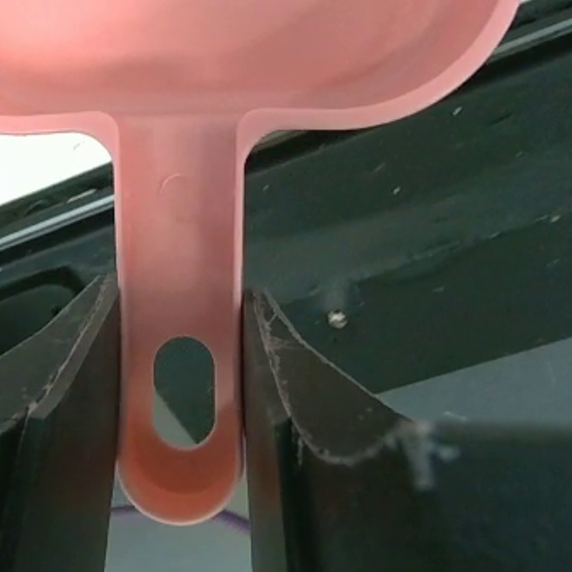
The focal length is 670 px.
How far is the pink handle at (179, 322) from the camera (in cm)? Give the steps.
Real size ≈ 8.1 cm
Endpoints: (179, 118), (179, 523)
Apparent size = 523 − 118 = 405 px
Distance = focal length × real size / apparent size = 670 × 8.1 / 405 = 13.4 cm
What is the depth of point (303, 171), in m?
0.234
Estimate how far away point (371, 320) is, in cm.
27.6
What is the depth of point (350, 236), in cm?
25.1
